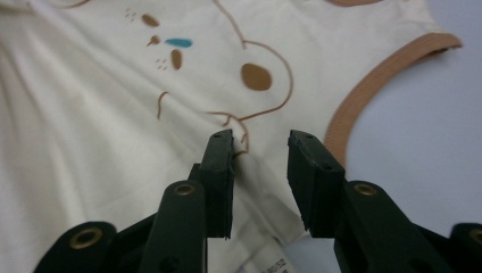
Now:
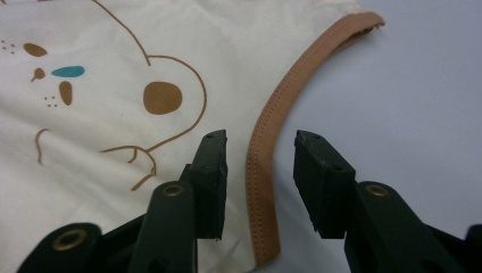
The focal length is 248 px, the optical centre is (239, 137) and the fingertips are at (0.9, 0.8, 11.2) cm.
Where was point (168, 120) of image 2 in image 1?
[261, 96]
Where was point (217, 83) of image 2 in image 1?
[303, 74]
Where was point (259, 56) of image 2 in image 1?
[342, 57]
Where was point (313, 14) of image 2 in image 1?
[395, 27]
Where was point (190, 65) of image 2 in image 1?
[280, 54]
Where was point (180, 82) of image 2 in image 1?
[270, 67]
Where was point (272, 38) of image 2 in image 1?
[354, 43]
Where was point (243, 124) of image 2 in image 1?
[323, 112]
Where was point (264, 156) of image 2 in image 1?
[340, 142]
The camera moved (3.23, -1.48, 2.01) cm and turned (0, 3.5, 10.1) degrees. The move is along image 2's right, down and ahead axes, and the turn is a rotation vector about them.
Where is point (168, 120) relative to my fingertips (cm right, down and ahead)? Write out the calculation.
In image 1: (261, 96)
Lens distortion: small
With the camera's turn undone = (261, 96) rotated by (0, -3.5, -10.1) degrees = (238, 94)
Parallax in x = 238 - 168 = 70 px
Pixels from centre = 238 - 239 = -1 px
Depth = (focal length × move right - pixels from centre × move ahead) / parallax = (248 × 3.23 - (-1) × 2.01) / 70 = (801.04 - (-2.01)) / 70 = 803.05 / 70 = 11.5 cm
Right of the camera = (x - centre x) × depth / focal length = (168 - 239) × 11.5 / 248 = -3.3 cm
Down from the camera = (y - centre y) × depth / focal length = (120 - 137) × 11.5 / 248 = -0.8 cm
From the fingertips = (right, down, depth) - fingertips = (-3.3, -0.8, 11.5) - (0.9, 0.8, 11.2) = (-4.2, -1.6, 0.3) cm
Between the fingers? maybe
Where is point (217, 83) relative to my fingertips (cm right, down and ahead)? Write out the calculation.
In image 1: (303, 74)
Lens distortion: small
With the camera's turn undone = (303, 74) rotated by (0, -3.5, -10.1) degrees = (275, 66)
Parallax in x = 275 - 217 = 58 px
Pixels from centre = 275 - 239 = 36 px
Depth = (focal length × move right - pixels from centre × move ahead) / parallax = (248 × 3.23 - 36 × 2.01) / 58 = (801.04 - 72.36) / 58 = 728.68 / 58 = 12.6 cm
Right of the camera = (x - centre x) × depth / focal length = (217 - 239) × 12.6 / 248 = -1.1 cm
Down from the camera = (y - centre y) × depth / focal length = (83 - 137) × 12.6 / 248 = -2.7 cm
From the fingertips = (right, down, depth) - fingertips = (-1.1, -2.7, 12.6) - (0.9, 0.8, 11.2) = (-2.0, -3.5, 1.4) cm
Between the fingers? no
